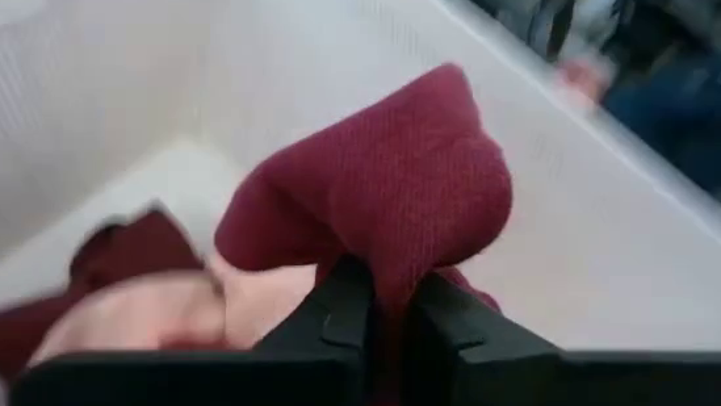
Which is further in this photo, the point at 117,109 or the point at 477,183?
the point at 117,109

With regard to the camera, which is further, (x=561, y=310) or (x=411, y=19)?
(x=561, y=310)

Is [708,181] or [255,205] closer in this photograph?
[255,205]

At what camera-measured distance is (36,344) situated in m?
0.211

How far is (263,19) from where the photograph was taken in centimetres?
24.8

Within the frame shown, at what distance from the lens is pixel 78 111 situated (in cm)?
22.6

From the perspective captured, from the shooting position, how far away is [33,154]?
0.718 ft

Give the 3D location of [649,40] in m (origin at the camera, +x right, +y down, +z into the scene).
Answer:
(1.422, -0.804, 2.156)

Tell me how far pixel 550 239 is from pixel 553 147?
0.191 feet

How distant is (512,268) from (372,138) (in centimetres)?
20.7

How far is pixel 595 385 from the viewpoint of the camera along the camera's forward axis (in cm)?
3.5

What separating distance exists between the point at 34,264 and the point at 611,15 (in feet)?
8.749

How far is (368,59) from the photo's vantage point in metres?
0.235

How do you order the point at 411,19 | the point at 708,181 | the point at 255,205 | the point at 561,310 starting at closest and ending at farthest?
the point at 255,205
the point at 411,19
the point at 561,310
the point at 708,181

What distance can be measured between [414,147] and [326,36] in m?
0.173

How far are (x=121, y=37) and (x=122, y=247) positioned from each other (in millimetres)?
118

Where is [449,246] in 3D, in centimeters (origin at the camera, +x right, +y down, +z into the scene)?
(1.7, 0.8, 8.4)

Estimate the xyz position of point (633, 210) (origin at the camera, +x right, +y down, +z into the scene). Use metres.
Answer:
(0.134, 0.004, 0.216)

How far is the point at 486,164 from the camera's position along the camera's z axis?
0.087 meters

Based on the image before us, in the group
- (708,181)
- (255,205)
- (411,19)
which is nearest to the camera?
(255,205)

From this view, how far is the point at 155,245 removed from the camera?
0.831 feet

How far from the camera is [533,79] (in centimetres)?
20.0

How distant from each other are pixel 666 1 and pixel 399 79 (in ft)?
8.267
